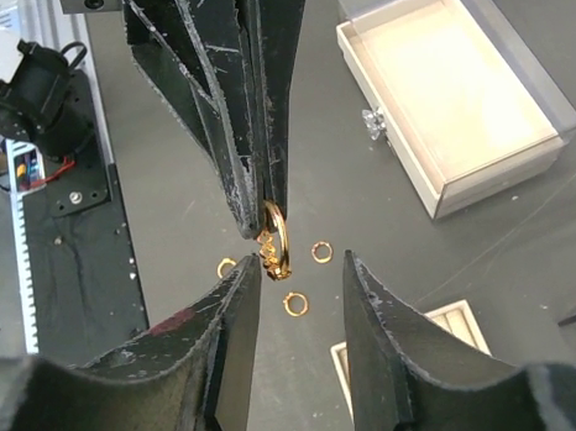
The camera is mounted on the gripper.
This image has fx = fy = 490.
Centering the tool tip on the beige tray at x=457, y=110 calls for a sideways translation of 15.3 cm to the right.
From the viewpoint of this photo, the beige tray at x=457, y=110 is 49.9 cm away.
